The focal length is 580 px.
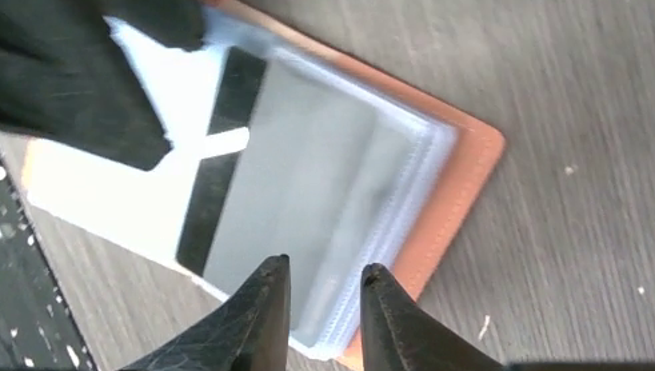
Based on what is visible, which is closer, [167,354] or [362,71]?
[167,354]

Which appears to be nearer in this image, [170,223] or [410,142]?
[410,142]

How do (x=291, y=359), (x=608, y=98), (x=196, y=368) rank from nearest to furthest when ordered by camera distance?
(x=196, y=368) → (x=608, y=98) → (x=291, y=359)

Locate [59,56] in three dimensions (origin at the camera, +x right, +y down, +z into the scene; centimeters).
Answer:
(-5.7, -2.7, 12.3)

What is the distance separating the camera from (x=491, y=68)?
0.172 meters

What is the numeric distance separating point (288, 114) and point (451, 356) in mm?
113

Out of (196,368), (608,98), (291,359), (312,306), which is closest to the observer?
(196,368)

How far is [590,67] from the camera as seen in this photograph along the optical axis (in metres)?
0.163

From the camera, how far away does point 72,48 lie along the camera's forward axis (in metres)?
0.122

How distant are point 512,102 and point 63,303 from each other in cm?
20.8

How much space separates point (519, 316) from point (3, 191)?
0.215 meters

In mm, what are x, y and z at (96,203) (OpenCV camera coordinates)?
(-89, 7, 223)

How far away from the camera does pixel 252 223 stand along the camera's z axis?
19.7cm

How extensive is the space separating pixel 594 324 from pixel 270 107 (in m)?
0.126

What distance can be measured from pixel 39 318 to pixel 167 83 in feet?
0.460

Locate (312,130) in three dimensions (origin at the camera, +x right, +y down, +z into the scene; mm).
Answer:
(-4, -17, 181)

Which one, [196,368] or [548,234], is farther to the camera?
[548,234]

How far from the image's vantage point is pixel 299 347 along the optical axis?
0.663ft

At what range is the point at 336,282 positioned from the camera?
0.628 ft

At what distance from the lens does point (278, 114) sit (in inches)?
7.23

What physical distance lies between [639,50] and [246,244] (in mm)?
134

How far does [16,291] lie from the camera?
0.263m

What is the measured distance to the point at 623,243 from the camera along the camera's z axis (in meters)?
0.174
